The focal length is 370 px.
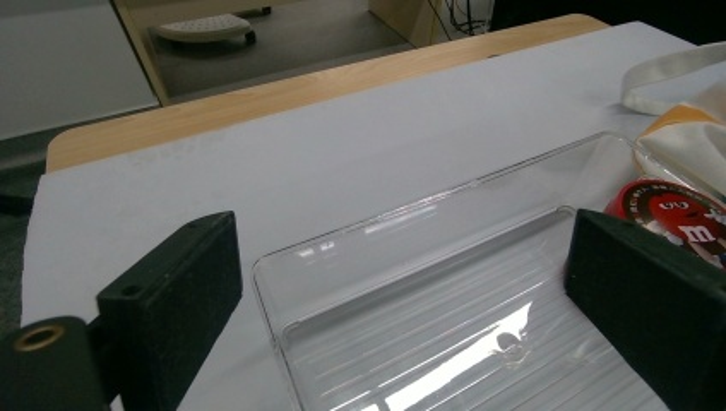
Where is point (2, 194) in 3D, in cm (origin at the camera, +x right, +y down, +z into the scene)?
(-103.3, -3.1, 105.6)

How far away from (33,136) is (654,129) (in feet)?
5.287

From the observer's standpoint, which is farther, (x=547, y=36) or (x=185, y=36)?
(x=185, y=36)

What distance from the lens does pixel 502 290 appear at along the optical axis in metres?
0.256

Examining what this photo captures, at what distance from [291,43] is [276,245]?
1.693 metres

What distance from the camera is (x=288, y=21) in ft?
6.253

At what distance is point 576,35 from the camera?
0.572 m

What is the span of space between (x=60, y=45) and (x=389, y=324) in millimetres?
1332

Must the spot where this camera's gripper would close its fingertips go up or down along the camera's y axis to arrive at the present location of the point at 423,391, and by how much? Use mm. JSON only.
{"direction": "down", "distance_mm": 99}

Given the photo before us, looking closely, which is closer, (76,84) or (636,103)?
(636,103)

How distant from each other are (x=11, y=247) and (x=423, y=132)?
3.964 ft

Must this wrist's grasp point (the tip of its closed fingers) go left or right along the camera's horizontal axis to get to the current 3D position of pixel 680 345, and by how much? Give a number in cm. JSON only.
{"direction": "right", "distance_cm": 4.7}

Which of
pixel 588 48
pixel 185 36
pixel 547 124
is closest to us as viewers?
pixel 547 124

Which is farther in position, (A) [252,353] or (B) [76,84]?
(B) [76,84]

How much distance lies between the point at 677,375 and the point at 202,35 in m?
1.893

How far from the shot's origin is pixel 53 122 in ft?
3.923

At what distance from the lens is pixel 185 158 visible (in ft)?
1.120

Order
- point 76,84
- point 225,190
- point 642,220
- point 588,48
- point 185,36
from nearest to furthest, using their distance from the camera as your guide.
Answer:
1. point 642,220
2. point 225,190
3. point 588,48
4. point 76,84
5. point 185,36

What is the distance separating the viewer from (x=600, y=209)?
1.012 feet

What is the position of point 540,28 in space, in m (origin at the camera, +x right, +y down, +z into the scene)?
(0.282, -0.283, 0.590)

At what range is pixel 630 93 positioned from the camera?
15.72 inches

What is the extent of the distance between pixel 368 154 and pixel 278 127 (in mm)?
99

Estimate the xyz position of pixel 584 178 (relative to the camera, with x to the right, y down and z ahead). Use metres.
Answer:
(0.199, -0.024, 0.333)

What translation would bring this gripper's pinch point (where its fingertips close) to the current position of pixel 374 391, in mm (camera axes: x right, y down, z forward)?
(-4, 99, 99)

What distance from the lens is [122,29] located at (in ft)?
3.656

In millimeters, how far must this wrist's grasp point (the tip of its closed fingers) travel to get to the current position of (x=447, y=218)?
194

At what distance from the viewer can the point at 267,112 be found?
16.61 inches
